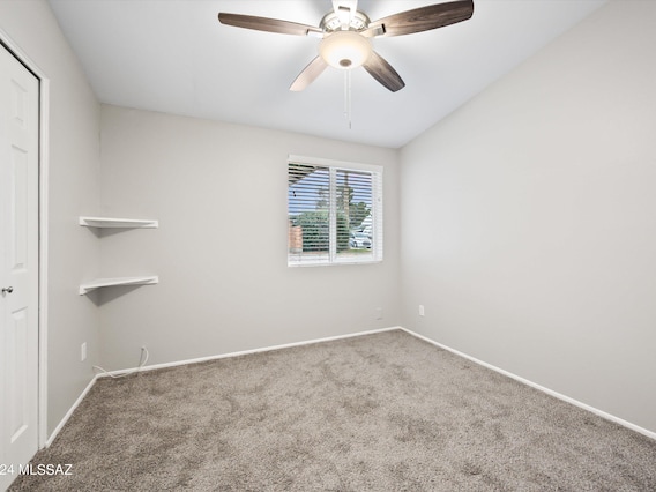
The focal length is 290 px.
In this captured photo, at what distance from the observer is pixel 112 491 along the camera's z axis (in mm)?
1481

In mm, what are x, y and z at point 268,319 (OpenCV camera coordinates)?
(-662, 828, 3363)

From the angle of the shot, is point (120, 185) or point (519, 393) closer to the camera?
point (519, 393)

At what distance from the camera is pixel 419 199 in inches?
144

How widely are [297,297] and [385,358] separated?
1.20 m

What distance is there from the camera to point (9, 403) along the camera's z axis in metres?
1.55

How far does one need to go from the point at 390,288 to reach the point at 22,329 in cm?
343

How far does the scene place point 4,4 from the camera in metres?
1.47

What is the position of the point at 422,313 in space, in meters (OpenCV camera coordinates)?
(1.19, 0.85, 3.64)

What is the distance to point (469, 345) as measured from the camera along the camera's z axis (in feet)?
9.75

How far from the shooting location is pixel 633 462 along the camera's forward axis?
152cm

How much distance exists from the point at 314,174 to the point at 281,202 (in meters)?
0.56

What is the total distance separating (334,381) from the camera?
258 centimetres

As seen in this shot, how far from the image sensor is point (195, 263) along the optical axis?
3.08 meters

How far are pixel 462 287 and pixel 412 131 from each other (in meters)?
1.93

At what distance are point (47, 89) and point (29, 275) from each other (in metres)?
1.11

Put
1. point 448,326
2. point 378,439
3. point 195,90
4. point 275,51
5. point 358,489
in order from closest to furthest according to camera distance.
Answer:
point 358,489
point 378,439
point 275,51
point 195,90
point 448,326

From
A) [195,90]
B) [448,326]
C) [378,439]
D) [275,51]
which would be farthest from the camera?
[448,326]

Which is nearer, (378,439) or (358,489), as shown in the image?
(358,489)

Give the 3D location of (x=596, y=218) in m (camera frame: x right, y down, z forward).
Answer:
(1.86, -0.19, 1.95)

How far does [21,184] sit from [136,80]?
4.33 feet

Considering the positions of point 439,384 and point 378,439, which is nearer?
point 378,439

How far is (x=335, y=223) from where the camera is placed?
3.70m
